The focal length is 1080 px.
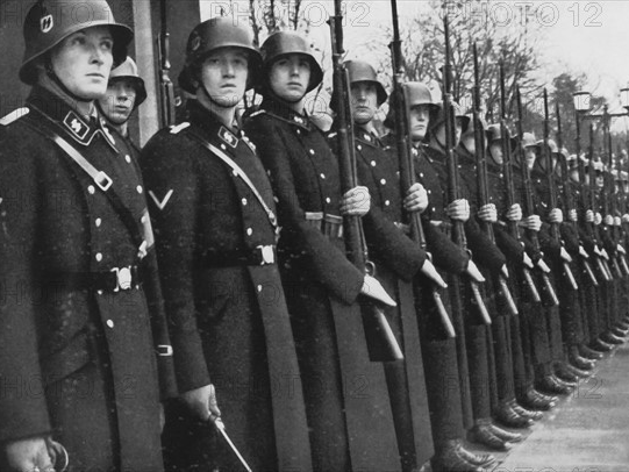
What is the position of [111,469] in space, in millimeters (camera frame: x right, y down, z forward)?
(-573, 656, 3041)

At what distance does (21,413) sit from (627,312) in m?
13.5

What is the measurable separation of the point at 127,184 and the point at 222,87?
0.87 meters

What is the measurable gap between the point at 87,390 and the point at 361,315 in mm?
1851

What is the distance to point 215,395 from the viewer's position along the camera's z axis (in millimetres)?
3820

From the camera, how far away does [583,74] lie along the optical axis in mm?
30588

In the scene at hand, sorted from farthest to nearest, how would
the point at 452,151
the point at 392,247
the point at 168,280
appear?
the point at 452,151, the point at 392,247, the point at 168,280

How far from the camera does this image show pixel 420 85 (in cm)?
685

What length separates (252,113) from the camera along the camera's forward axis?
4.63 metres

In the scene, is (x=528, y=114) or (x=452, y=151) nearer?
(x=452, y=151)

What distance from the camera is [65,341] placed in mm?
2981

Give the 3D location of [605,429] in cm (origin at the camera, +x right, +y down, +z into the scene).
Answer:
(191, 127, 706)

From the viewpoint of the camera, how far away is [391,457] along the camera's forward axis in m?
4.70

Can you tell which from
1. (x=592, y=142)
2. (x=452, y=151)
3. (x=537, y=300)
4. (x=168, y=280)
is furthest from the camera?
(x=592, y=142)

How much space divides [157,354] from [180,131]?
2.87 feet

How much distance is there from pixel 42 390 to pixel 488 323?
3.86m

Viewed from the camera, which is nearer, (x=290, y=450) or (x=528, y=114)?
(x=290, y=450)

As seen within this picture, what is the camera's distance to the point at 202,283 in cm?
386

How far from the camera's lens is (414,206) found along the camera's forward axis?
5523 mm

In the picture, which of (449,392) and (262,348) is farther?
(449,392)

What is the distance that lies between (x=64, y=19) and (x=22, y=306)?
83 cm

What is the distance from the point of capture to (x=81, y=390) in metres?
3.01

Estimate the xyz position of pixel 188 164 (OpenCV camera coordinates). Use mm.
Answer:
(-438, -249, 3764)
